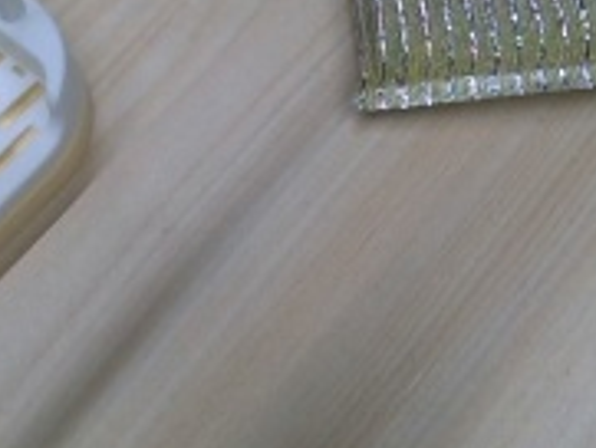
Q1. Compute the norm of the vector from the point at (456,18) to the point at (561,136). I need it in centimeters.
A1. 4.7 cm

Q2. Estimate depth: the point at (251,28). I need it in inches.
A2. 8.6 in

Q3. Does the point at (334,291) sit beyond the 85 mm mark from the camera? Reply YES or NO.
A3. YES

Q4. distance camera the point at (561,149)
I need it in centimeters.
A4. 20.9 cm

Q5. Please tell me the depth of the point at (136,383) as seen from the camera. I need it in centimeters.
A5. 18.3 cm

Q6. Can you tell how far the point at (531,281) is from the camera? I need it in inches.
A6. 7.7 in

